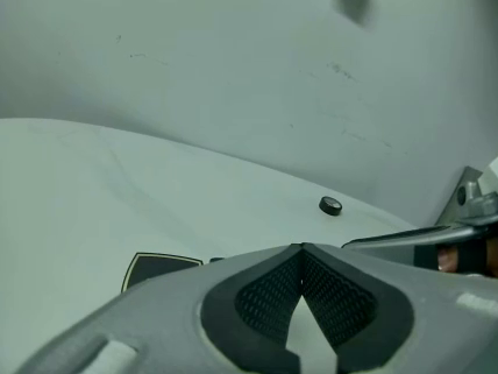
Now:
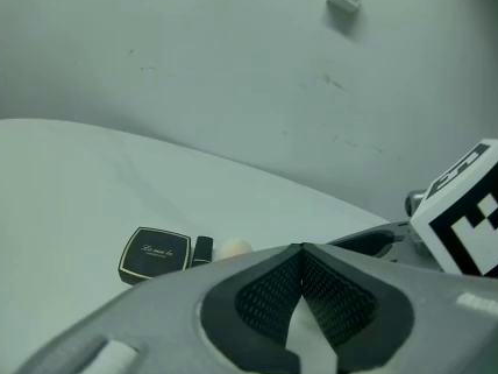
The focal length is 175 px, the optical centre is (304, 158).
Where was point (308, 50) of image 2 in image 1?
[317, 37]
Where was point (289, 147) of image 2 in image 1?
[295, 142]
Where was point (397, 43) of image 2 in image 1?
[407, 33]
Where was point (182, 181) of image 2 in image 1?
[181, 184]
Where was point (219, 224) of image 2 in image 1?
[229, 235]
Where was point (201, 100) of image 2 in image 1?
[199, 91]
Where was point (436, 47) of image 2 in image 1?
[444, 39]
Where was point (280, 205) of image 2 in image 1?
[293, 207]
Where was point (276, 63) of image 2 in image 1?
[282, 50]
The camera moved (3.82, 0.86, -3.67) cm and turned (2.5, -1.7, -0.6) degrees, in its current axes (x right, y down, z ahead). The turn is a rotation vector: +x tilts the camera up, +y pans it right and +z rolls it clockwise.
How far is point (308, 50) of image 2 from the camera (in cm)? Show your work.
Same point in image 1: (317, 37)
Lens distortion: too large to triangulate
Depth by eye ≈ 46.1 cm
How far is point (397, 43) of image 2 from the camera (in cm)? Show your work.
Same point in image 1: (407, 33)
Lens distortion: too large to triangulate
Depth by eye ≈ 51.3 cm
